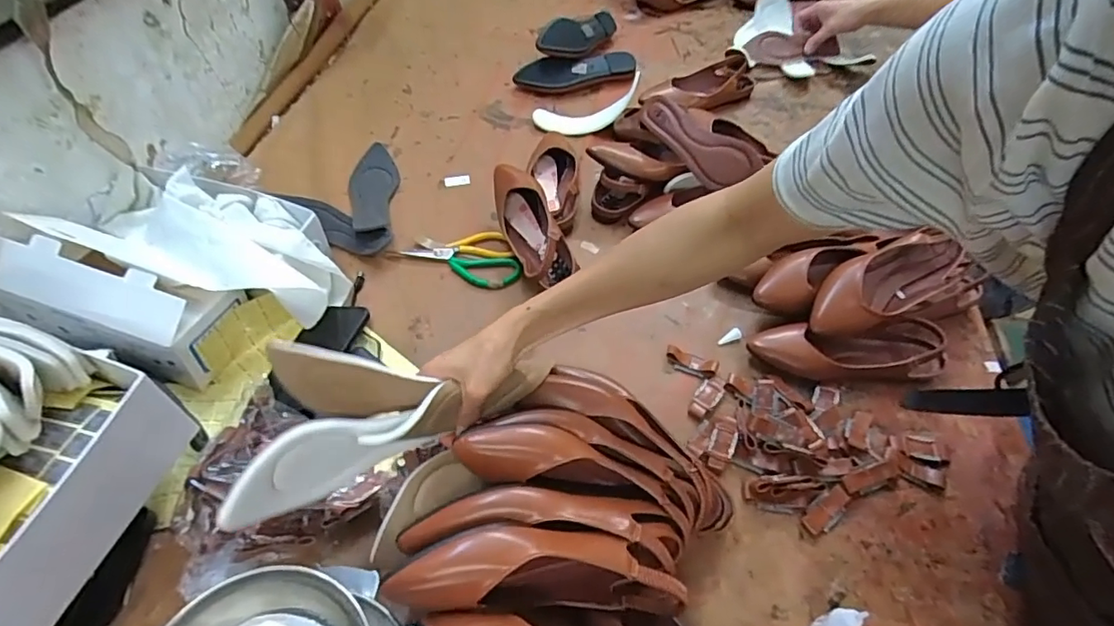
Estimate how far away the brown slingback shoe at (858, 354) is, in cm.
66.7
